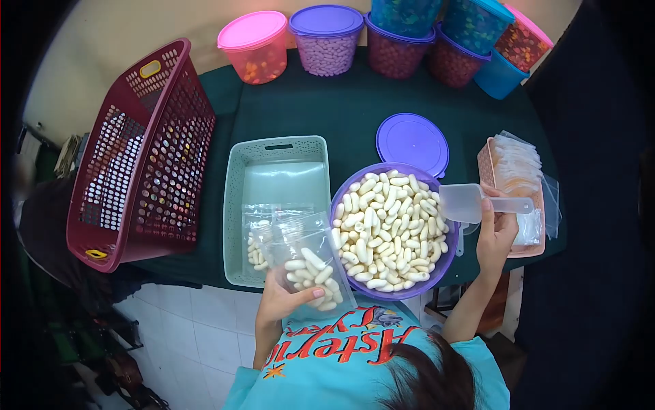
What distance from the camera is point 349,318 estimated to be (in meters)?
0.278

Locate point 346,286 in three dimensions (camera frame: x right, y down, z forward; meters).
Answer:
(0.018, 0.122, 0.272)

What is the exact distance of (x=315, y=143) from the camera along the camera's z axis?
0.470 meters

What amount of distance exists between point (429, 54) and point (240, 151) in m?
0.622

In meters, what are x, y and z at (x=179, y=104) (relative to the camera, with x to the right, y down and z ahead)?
(-0.346, -0.212, 0.343)

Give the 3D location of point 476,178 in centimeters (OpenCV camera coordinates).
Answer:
(40.1, -5.6, 48.2)

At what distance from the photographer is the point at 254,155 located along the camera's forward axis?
1.619 ft

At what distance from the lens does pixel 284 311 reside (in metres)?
0.245

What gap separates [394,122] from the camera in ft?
1.686

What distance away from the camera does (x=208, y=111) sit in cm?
50.8

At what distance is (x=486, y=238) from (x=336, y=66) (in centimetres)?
58.0

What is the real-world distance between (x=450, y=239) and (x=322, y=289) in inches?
8.56

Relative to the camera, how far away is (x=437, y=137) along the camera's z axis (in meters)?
0.501

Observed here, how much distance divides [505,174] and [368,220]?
0.401 m

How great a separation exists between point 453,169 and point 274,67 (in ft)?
2.077

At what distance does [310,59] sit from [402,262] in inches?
22.40

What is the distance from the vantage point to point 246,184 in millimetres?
492

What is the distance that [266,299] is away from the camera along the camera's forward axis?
0.254 m
